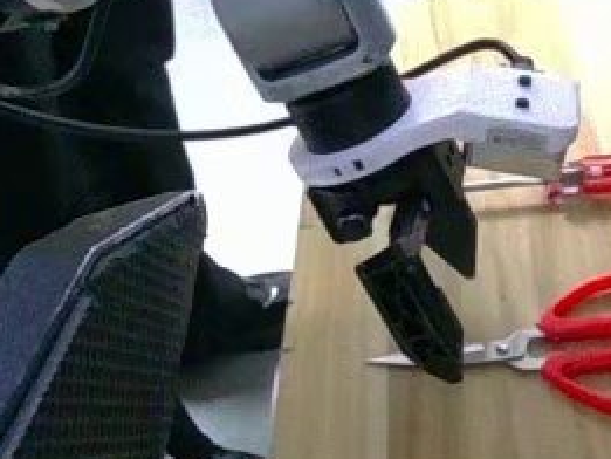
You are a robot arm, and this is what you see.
In this photo, of pixel (x=609, y=146) and pixel (x=113, y=326), the one closer to the camera is pixel (x=113, y=326).
As the crow flies, pixel (x=609, y=146) to pixel (x=558, y=272) is 5 in.
Comparing pixel (x=572, y=261) and pixel (x=467, y=425), the more distant object is pixel (x=572, y=261).
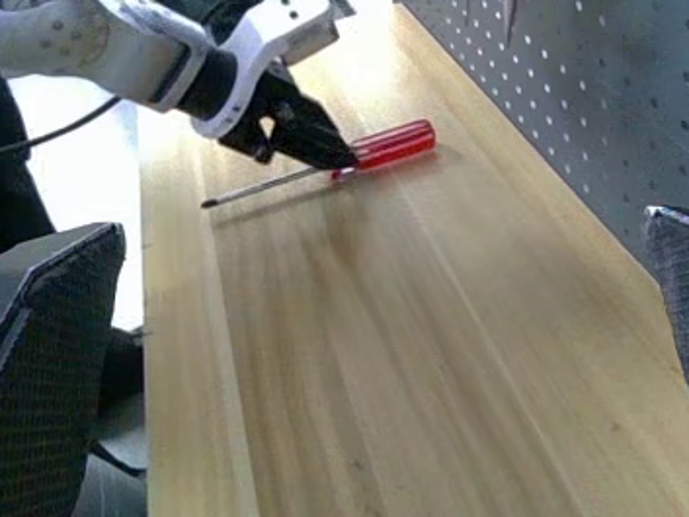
In this photo, of pixel (x=289, y=340) and pixel (x=18, y=47), the one closer to the camera is pixel (x=18, y=47).
As the crow flies, pixel (x=403, y=121) to pixel (x=252, y=39) is 7 in.
Comparing pixel (x=403, y=121) and pixel (x=235, y=279), the more distant object is pixel (x=403, y=121).
